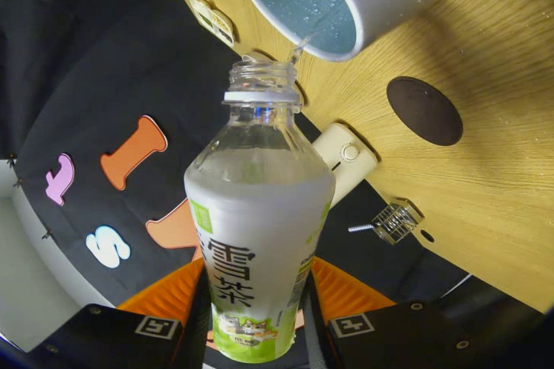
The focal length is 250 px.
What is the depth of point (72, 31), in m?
0.849
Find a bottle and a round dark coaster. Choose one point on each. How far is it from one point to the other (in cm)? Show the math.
Bottle: pixel (258, 175), depth ≈ 8.0 cm
Round dark coaster: pixel (428, 114), depth ≈ 20.0 cm
Offset in the image plane ≈ 17.3 cm
Depth offset = 20.0 - 8.0 = 12.0 cm
Distance = √(offset in the image plane² + depth offset²) = √(17.3² + 12.0²) = 21.1 cm
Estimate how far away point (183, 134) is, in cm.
76.7
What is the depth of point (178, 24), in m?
0.787
